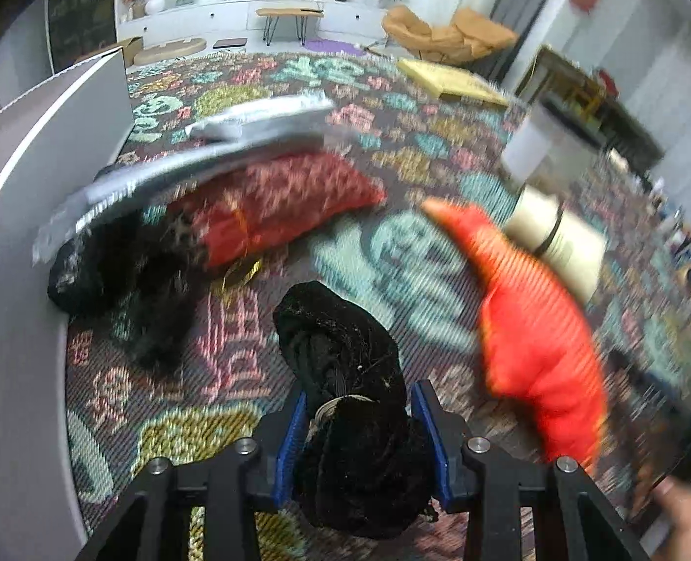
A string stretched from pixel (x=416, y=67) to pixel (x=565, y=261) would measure 0.398 meters.
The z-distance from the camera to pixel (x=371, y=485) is 0.075 meters.
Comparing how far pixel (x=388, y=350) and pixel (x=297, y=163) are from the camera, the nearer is pixel (x=388, y=350).
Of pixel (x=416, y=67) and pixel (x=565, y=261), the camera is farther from pixel (x=416, y=67).
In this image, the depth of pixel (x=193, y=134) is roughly 0.235 meters.
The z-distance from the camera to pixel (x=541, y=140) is 0.224 meters.
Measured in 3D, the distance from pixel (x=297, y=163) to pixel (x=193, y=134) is 0.141 meters.
